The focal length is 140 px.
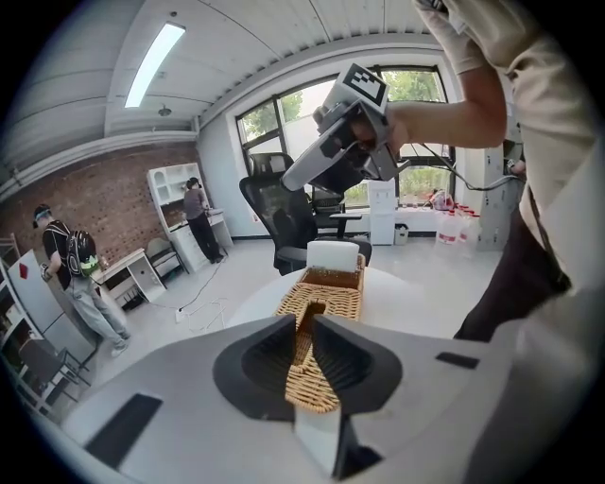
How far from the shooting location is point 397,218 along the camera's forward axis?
1831 millimetres

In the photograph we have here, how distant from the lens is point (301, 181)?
6.61 inches

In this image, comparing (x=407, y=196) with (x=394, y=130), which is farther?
(x=407, y=196)

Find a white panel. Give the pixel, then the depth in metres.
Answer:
(334, 254), 0.282 metres

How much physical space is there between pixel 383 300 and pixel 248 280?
5.523 ft

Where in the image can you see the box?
(321,303)

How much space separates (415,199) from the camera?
1.747 meters

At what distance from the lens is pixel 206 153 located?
2.462 meters

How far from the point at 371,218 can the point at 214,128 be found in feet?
11.249

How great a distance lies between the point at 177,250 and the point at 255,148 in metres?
2.411

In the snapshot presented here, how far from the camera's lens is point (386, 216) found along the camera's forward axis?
164.9cm

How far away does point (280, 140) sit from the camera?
2160mm

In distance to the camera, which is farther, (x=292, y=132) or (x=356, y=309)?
(x=292, y=132)

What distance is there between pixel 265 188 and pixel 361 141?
810 millimetres

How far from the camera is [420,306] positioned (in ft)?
0.885

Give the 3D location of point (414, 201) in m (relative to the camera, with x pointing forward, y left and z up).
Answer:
(1.760, -1.631, 0.635)

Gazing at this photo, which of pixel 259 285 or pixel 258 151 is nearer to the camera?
pixel 259 285

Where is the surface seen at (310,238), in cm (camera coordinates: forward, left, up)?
(109.4, -4.5, 4.4)

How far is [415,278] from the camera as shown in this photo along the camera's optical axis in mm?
1200
